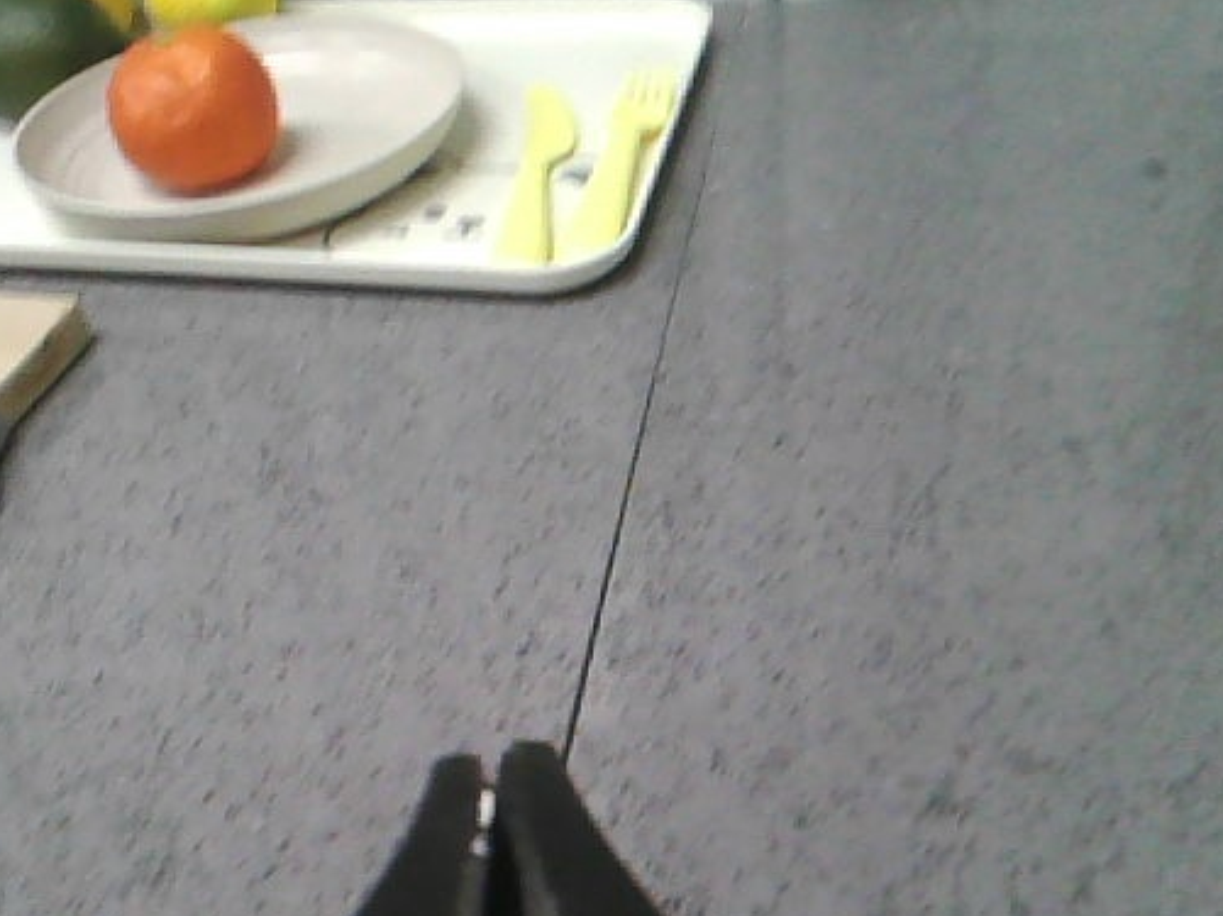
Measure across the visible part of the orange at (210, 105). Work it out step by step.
Real span ~ 6.9 cm
Opposite edges: (112, 130), (275, 89)
Span in the image = sqrt((275 - 112)**2 + (130 - 89)**2) = 168 px
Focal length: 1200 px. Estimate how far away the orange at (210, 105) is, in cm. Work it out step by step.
Depth = focal length * real span / span in the image = 1200 * 6.9 / 168 = 49.3 cm
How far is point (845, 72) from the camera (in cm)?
56.7
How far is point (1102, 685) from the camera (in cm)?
28.3
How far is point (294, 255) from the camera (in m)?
0.460
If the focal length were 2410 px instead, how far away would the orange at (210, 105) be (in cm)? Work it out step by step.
Depth = focal length * real span / span in the image = 2410 * 6.9 / 168 = 99.0 cm
